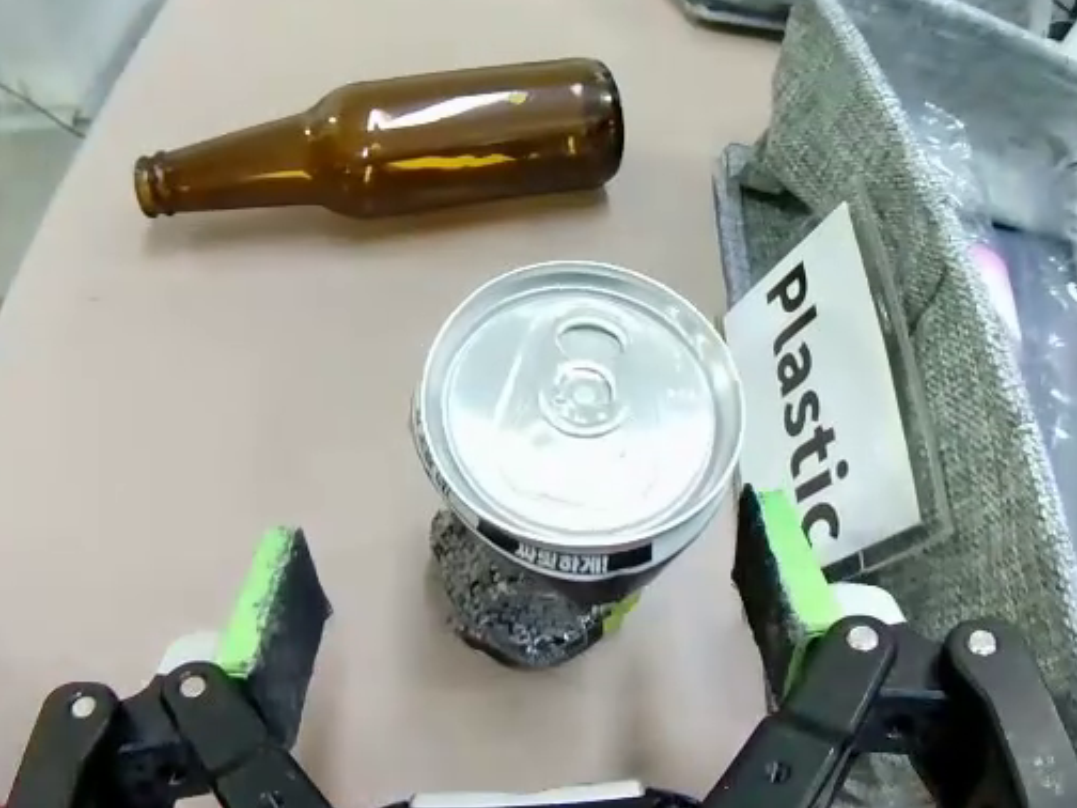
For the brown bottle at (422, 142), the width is 5.3 centimeters.
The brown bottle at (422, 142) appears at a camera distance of 28.0 centimeters.
